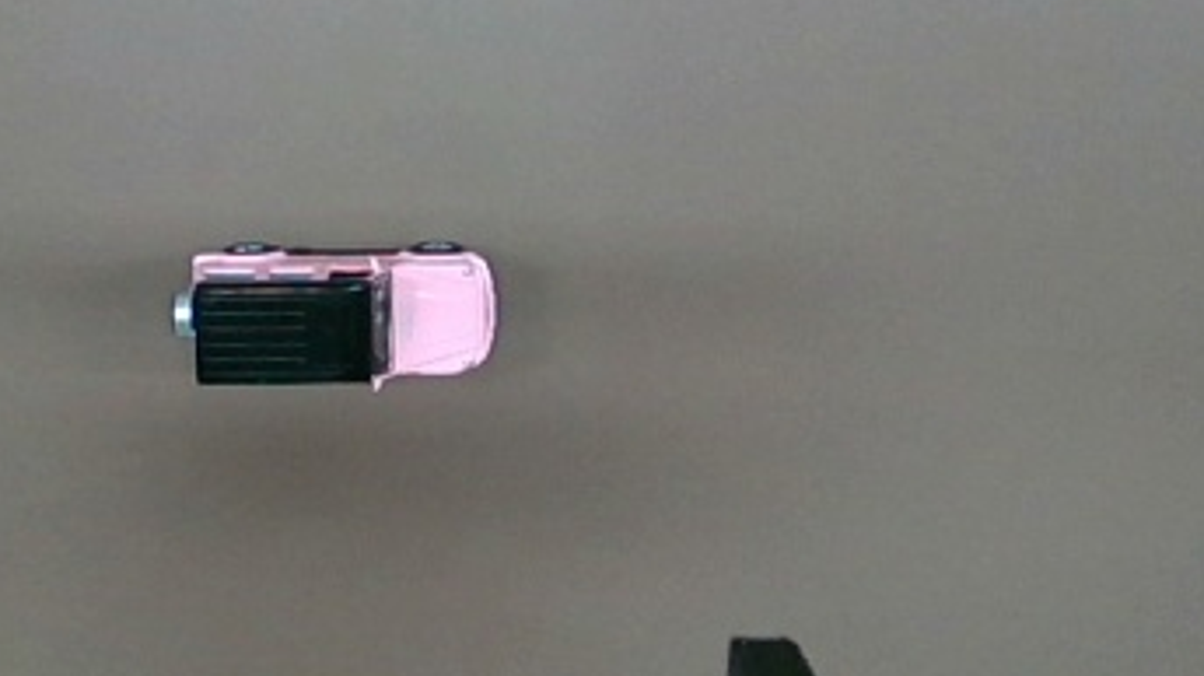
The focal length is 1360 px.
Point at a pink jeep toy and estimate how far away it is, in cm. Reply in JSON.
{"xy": [271, 313], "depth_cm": 53.8}
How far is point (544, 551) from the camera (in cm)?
60.9
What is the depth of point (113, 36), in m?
0.58
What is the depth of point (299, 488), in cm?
60.5
